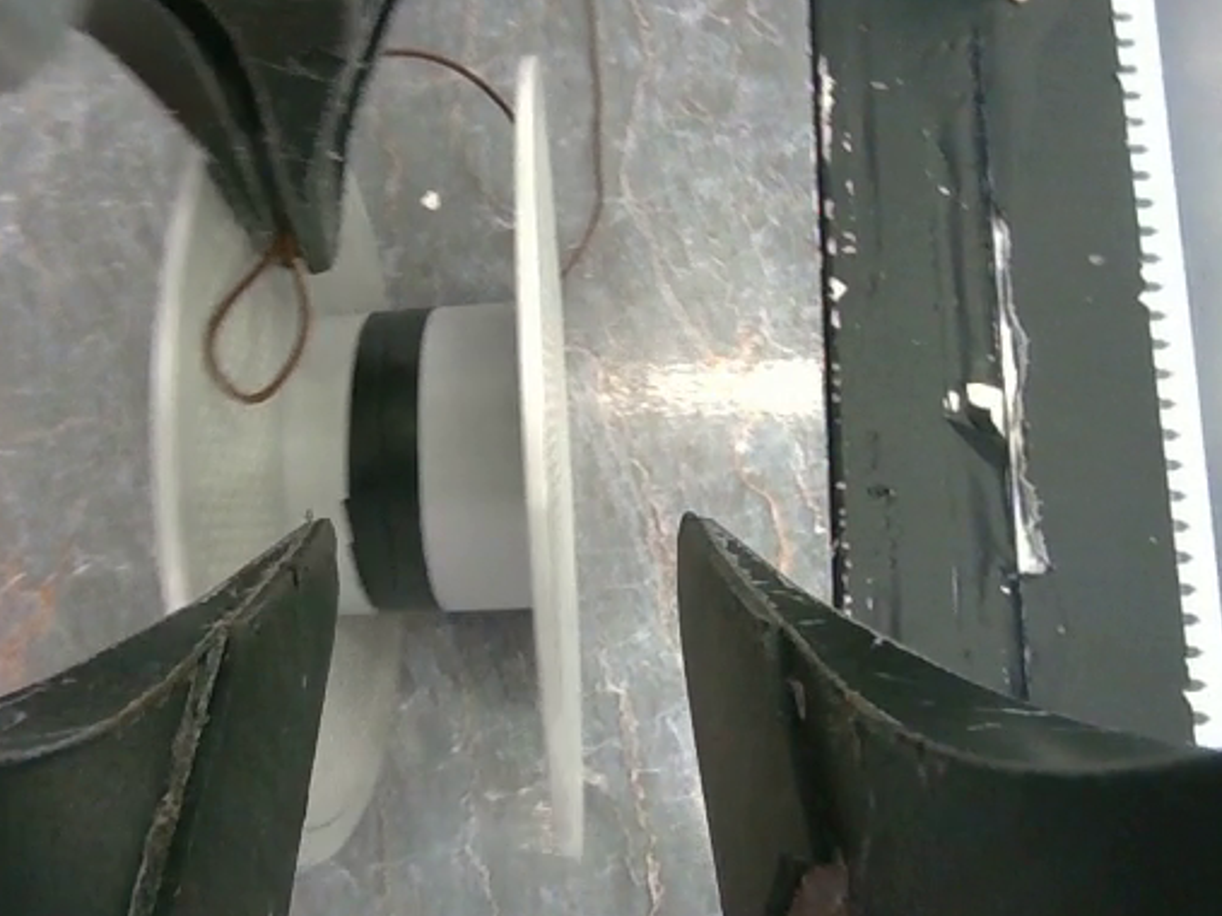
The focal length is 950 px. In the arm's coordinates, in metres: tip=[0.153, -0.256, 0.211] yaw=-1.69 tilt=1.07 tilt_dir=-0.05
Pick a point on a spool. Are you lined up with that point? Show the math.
Spool: pixel (415, 432)
Where the gripper would land if lowered vertically: (507, 549)
Gap right in the image: about -0.028 m
Gap up in the image: about 0.031 m
Image right, in the arm's axes = (cos(yaw), sin(yaw)) = (cos(-1.69), sin(-1.69)) = (-0.119, -0.993)
Image up, in the arm's axes = (-sin(yaw), cos(yaw)) = (0.993, -0.119)
Move = gap right * image right + gap up * image up = -0.028 * (-0.119, -0.993) + 0.031 * (0.993, -0.119) = (0.034, 0.024) m
New position = tip + move = (0.153, -0.256) + (0.034, 0.024) = (0.187, -0.232) m
Length of the move = sqrt(0.034^2 + 0.024^2) = 0.042 m
Lined up (within 0.02 m)? 0.042 >= 0.02, so no
